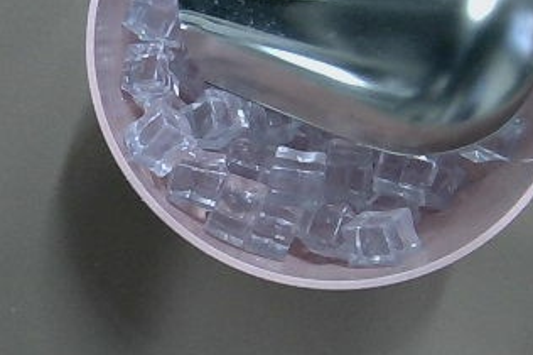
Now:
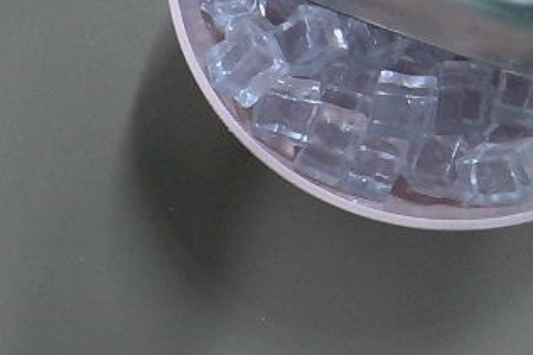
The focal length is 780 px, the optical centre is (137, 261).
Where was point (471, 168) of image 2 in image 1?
[355, 233]
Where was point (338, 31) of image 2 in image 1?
[240, 111]
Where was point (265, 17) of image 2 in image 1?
[179, 97]
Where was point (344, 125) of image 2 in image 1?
[247, 194]
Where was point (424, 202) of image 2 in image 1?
[317, 261]
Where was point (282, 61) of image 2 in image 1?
[191, 138]
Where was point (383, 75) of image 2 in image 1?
[280, 150]
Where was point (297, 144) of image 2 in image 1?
[207, 209]
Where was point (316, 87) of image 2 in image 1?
[222, 159]
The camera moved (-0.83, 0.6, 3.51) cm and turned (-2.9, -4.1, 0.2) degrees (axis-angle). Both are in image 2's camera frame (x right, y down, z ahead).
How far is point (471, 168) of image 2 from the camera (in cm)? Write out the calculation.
Match in image 1: (355, 233)
Lens distortion: small
With the camera's turn undone = (355, 233) rotated by (2.9, 4.1, -0.2) degrees = (417, 191)
Shift in x = 417 - 471 = -54 px
Pixels from centre = 417 - 137 = 280 px
Depth = (focal length * move right - pixels from centre * move ahead) / shift = (780 * (-0.83) - 280 * 3.51) / (-54) = (-647.4 - 982.8) / (-54) = -1630.2 / (-54) = 30.2 cm
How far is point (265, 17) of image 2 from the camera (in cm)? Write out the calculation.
Match in image 1: (179, 97)
Lens distortion: small
With the camera's turn undone = (179, 97) rotated by (2.9, 4.1, -0.2) degrees = (236, 54)
Shift in y = 54 - 17 = 37 px
Pixels from centre = 54 - 261 = -207 px
Depth = (focal length * move down - pixels from centre * move ahead) / shift = (780 * 0.6 - (-207) * 3.51) / 37 = (468 - (-726.57)) / 37 = 1194.57 / 37 = 32.3 cm
